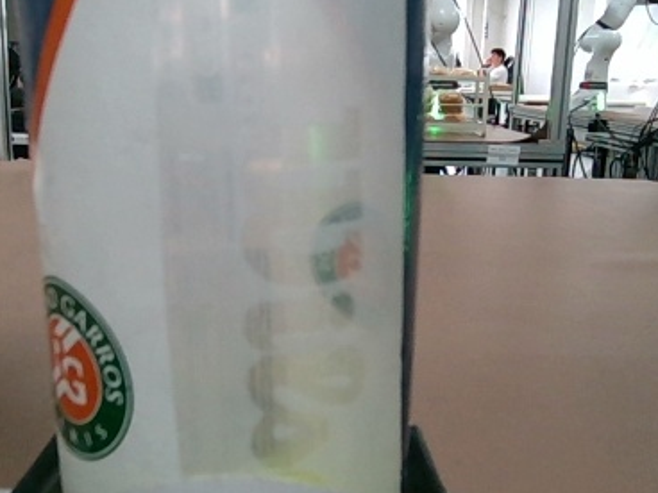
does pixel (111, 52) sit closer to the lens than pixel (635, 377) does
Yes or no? yes
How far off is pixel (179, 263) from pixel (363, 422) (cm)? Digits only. 4.1
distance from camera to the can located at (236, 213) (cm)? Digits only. 10.0
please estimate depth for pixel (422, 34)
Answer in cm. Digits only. 10.8
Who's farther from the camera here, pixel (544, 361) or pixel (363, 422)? pixel (544, 361)
